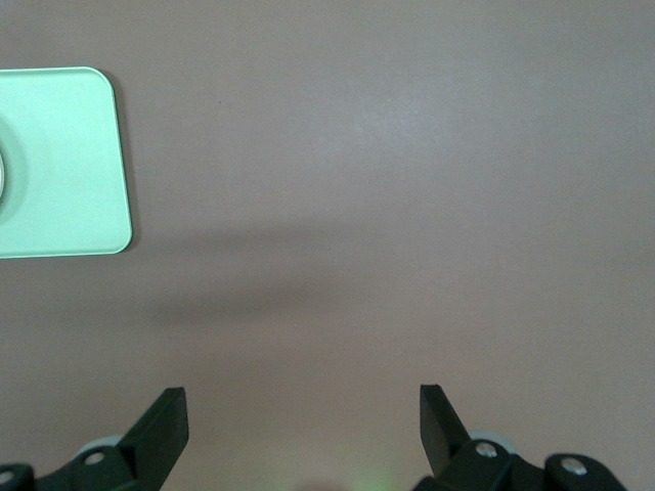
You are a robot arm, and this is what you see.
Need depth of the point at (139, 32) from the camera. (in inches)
21.4 in
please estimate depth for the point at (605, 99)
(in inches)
22.0 in
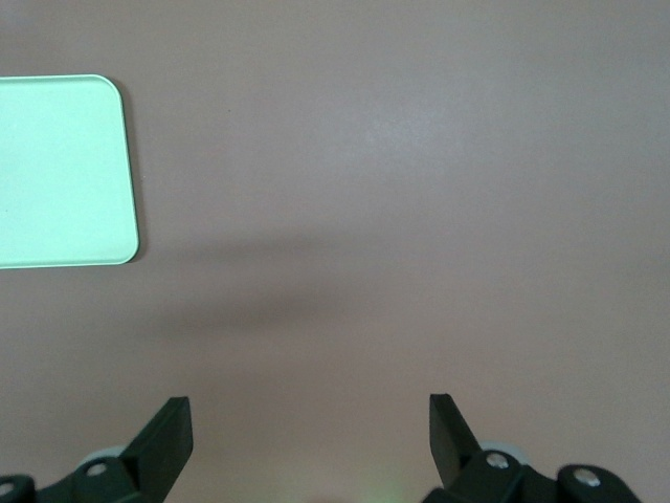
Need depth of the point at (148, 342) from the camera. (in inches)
24.6 in
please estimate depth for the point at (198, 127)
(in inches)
22.5 in
